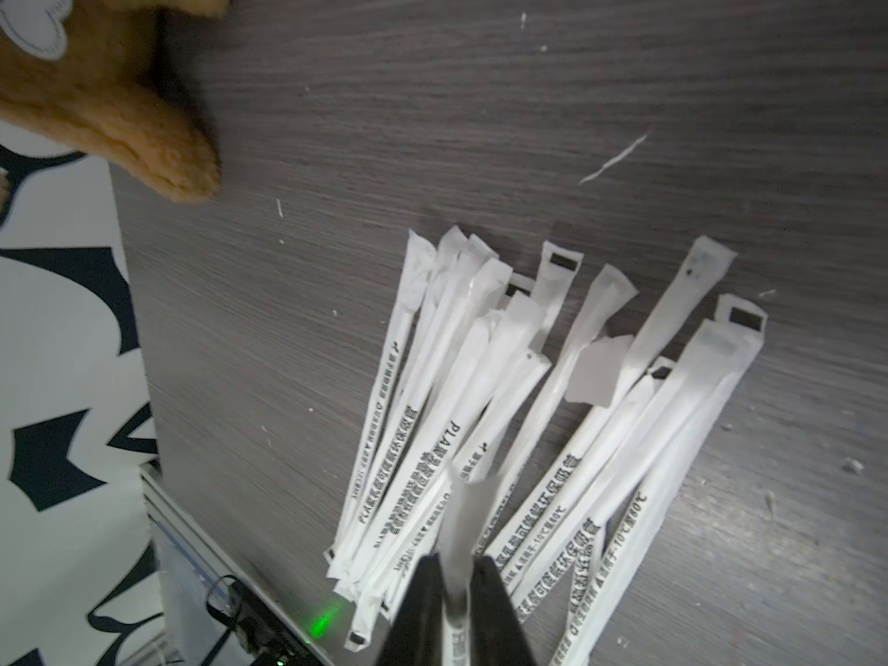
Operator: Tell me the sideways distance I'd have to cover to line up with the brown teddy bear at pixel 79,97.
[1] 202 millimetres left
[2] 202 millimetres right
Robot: [1] 202 millimetres left
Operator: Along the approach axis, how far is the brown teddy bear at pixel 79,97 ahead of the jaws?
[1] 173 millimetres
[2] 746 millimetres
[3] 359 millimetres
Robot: [1] 173 millimetres
